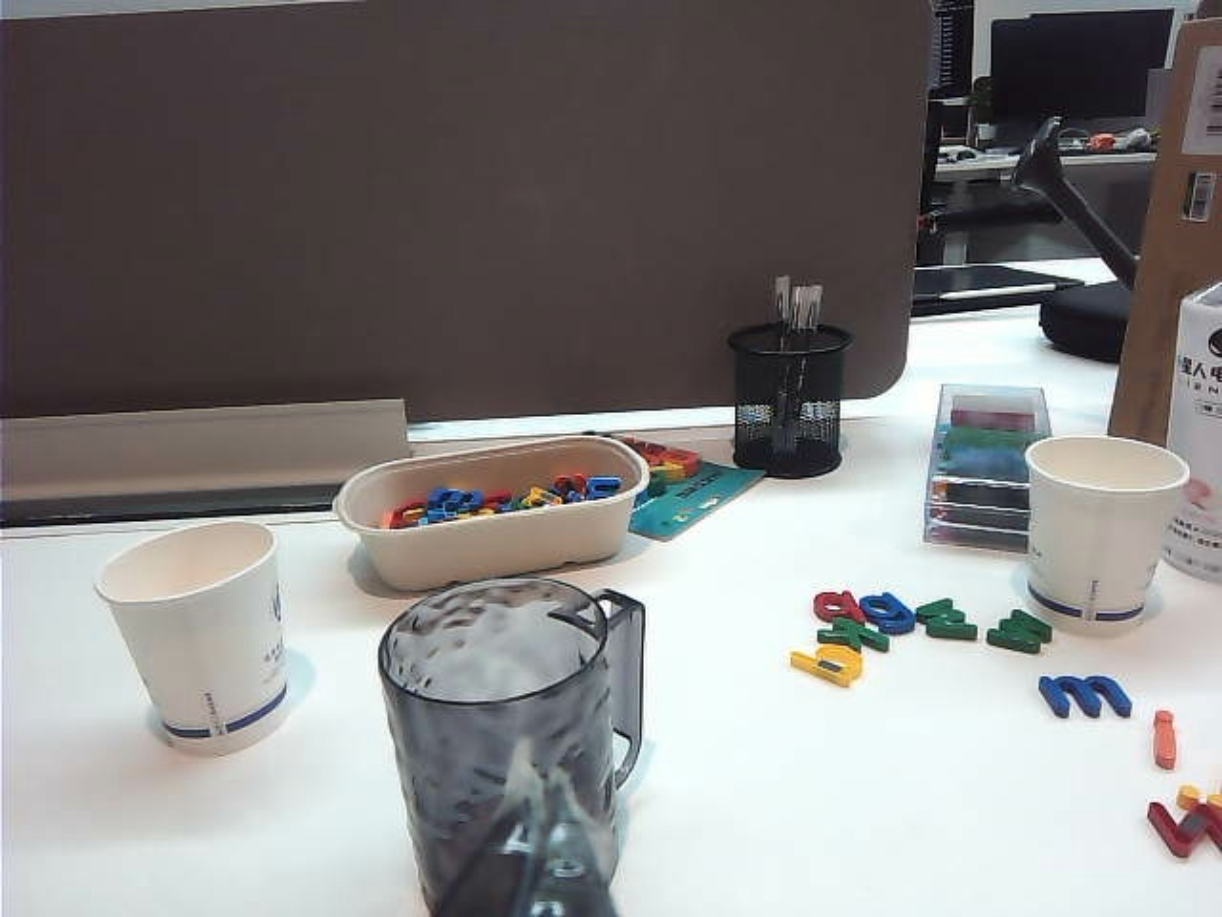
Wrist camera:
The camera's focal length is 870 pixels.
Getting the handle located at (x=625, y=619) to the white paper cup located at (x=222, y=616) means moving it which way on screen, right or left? left
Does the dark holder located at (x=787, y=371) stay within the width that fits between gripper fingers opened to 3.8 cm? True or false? false
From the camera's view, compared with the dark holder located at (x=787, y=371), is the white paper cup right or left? left
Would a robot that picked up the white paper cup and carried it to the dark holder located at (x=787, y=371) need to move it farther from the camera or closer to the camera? farther
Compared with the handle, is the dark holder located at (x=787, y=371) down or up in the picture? up
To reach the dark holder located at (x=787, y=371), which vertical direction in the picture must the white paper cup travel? up
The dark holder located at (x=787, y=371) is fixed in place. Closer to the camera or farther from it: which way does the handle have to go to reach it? farther
